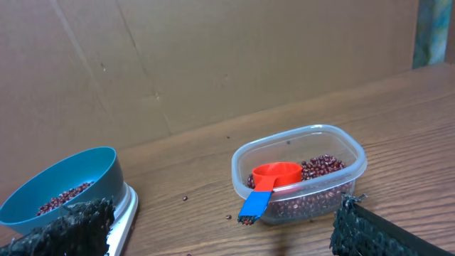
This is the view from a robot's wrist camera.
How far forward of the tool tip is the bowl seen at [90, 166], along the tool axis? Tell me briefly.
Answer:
28.6 cm along the approach axis.
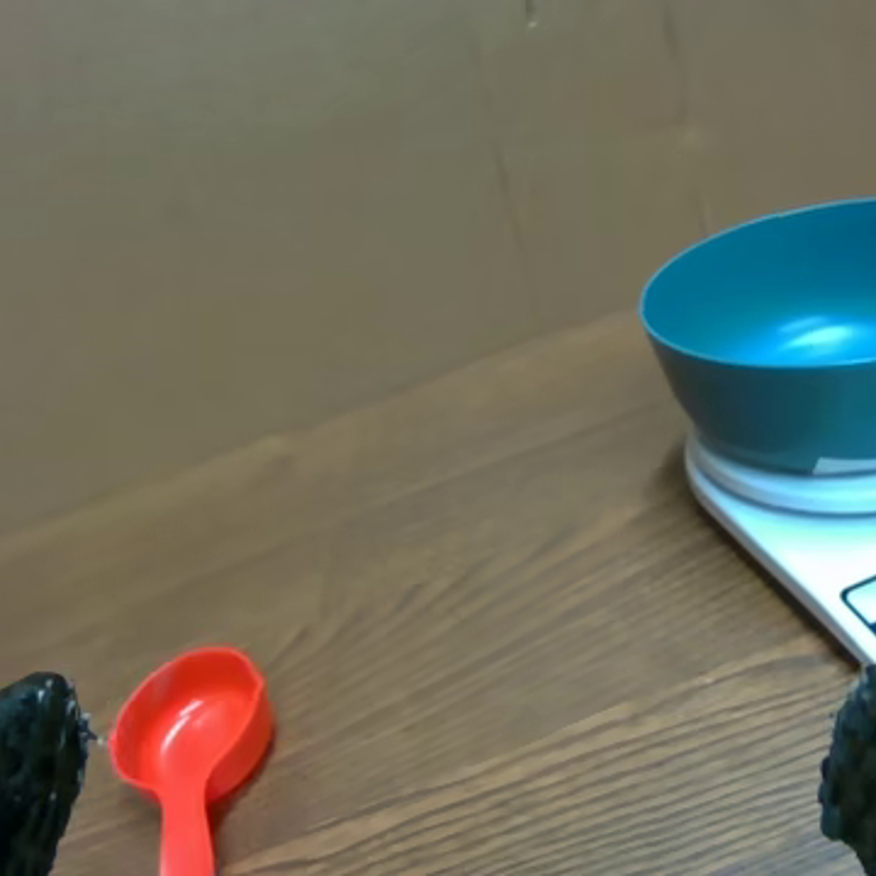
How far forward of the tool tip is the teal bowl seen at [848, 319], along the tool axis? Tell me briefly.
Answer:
31.7 cm along the approach axis.
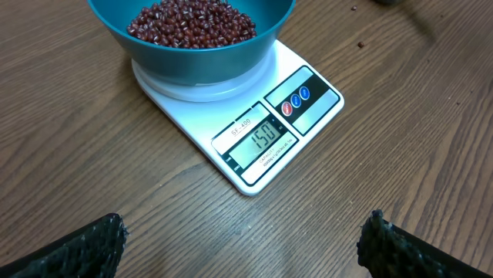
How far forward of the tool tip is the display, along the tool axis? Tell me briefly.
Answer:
13.8 cm along the approach axis.
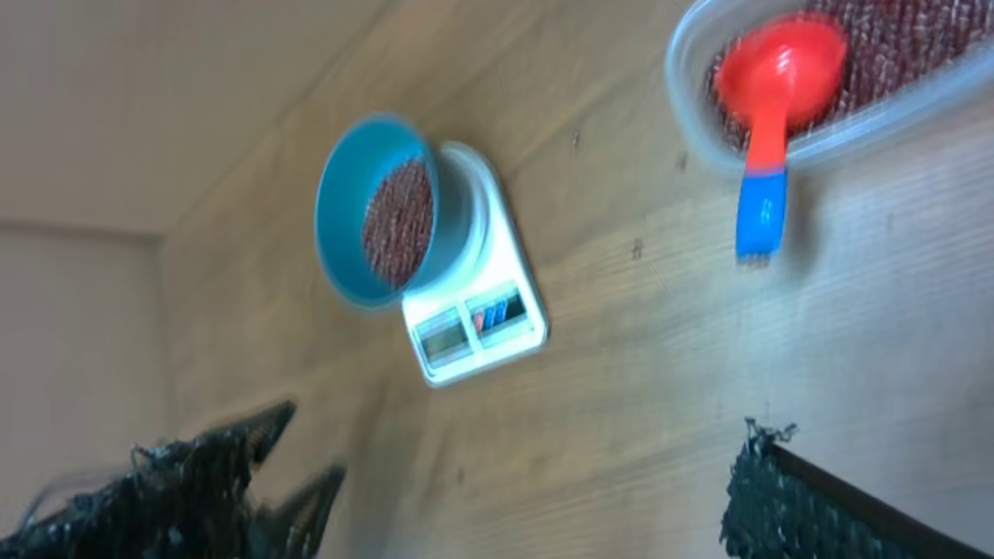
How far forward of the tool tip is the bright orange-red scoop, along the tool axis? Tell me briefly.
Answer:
24.6 cm along the approach axis.
